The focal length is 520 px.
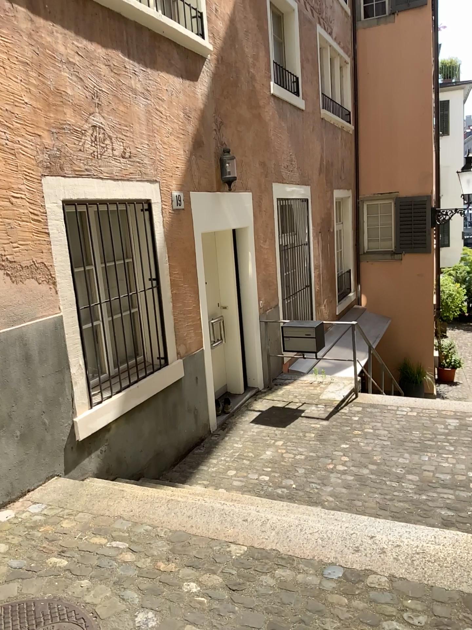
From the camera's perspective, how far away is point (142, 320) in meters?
4.69

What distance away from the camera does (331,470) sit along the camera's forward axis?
4.38 meters

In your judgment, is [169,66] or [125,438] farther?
[169,66]

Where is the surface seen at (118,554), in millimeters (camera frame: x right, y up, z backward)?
(-564, -1138, -2477)

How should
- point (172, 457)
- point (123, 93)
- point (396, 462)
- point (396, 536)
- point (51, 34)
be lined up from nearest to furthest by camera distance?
point (396, 536) < point (51, 34) < point (123, 93) < point (396, 462) < point (172, 457)

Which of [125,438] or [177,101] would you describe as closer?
[125,438]

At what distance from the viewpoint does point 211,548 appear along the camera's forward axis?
2.46 metres

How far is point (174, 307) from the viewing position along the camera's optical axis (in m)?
4.74

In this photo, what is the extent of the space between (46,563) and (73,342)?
146 cm

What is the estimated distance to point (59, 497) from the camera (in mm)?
3051

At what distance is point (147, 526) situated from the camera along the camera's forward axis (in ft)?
8.83

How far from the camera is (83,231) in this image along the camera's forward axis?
386 centimetres

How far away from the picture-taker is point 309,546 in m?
2.44

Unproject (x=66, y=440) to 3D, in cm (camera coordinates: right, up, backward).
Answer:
(-113, -84, -345)

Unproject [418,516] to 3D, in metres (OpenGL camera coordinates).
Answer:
(1.26, -1.42, -3.65)

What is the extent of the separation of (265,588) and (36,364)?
189 centimetres

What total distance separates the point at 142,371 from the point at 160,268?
92 cm

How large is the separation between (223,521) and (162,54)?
3790 mm

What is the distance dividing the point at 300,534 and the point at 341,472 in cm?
191

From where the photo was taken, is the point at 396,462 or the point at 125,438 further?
the point at 396,462

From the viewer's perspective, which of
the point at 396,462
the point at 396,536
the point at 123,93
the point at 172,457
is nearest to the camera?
the point at 396,536

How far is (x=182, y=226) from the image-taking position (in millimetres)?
4785

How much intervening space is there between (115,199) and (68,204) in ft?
1.81
